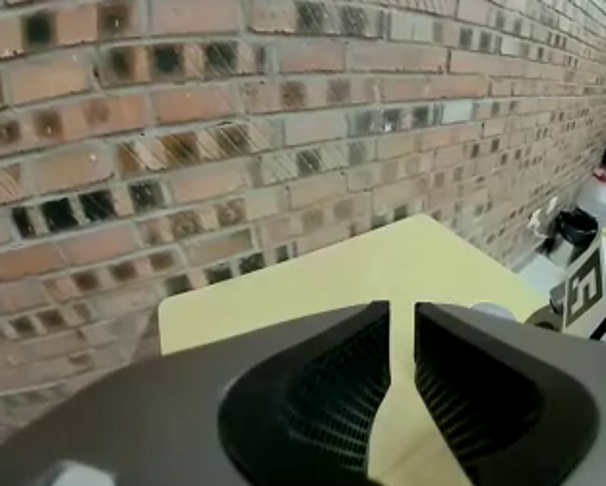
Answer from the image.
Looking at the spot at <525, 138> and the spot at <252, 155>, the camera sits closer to the spot at <252, 155>.
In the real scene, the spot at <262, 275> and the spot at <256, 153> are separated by 231 millimetres, point to point.
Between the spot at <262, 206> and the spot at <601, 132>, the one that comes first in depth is the spot at <262, 206>.
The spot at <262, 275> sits 580 millimetres from the camera.
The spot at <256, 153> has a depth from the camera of 461 millimetres.
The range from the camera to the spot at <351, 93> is 454 millimetres.
